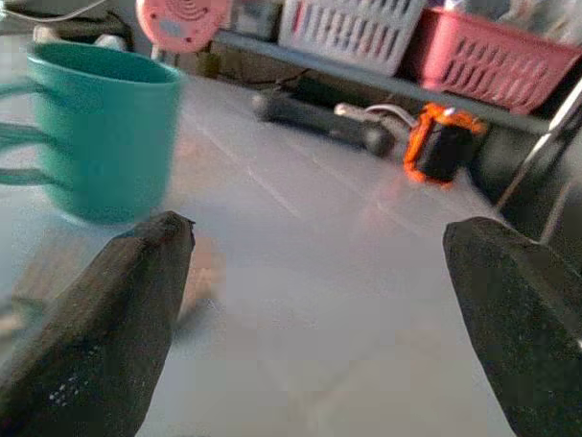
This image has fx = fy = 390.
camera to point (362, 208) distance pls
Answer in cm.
37.0 cm
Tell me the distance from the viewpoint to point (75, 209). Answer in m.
0.226 m
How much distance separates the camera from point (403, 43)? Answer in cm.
64.8 cm
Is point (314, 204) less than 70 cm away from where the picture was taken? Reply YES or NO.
YES
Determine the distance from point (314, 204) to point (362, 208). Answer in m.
0.052 m
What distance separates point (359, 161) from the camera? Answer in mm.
494 mm
